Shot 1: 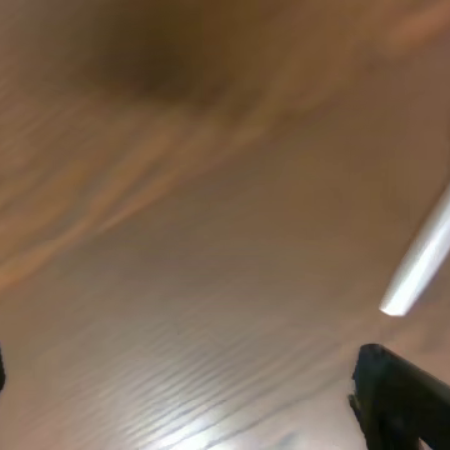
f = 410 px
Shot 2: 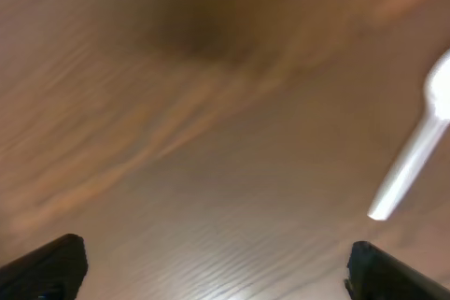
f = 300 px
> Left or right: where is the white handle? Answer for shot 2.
Right
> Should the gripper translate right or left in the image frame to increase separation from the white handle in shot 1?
Left
